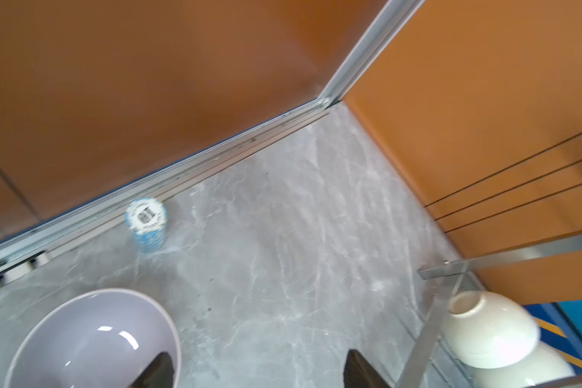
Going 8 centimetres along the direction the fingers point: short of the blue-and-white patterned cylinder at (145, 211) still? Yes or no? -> Yes
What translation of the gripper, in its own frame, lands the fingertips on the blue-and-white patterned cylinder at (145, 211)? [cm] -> Left by 12.0 centimetres, down by 2.5 centimetres, forward by 17.9 centimetres
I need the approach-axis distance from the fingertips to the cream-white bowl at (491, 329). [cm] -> 18.6 centimetres
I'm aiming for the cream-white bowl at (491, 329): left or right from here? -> Right
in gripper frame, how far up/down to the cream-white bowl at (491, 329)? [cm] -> Down by 19.5 centimetres
